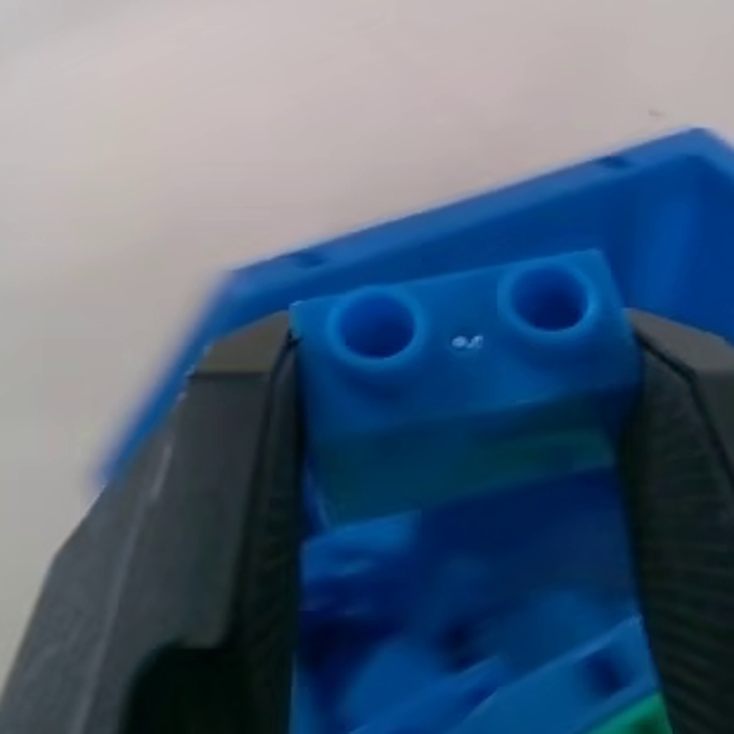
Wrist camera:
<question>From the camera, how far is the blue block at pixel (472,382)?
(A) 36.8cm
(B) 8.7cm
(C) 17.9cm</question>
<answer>B</answer>
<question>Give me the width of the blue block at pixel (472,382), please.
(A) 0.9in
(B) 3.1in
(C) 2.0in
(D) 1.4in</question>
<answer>A</answer>
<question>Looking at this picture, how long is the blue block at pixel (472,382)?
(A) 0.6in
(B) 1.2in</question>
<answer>B</answer>
